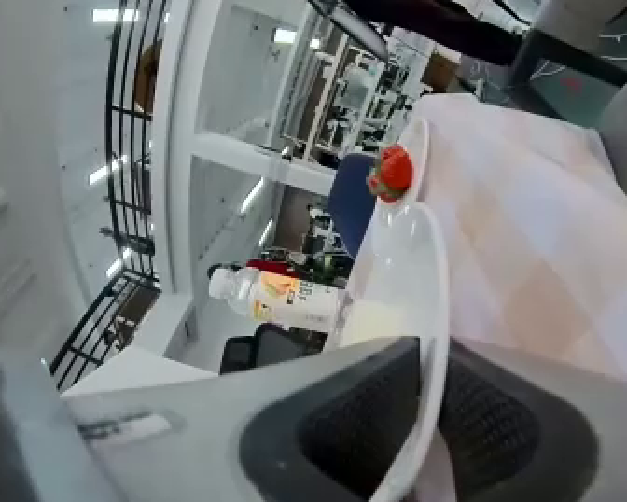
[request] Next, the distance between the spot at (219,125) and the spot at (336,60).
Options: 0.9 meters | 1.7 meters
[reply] 1.7 meters
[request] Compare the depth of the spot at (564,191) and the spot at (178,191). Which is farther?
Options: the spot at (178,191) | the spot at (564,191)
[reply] the spot at (178,191)
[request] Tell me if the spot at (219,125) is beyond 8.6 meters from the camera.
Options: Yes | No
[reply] No
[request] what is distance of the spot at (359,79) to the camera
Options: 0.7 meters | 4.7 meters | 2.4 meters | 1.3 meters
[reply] 2.4 meters
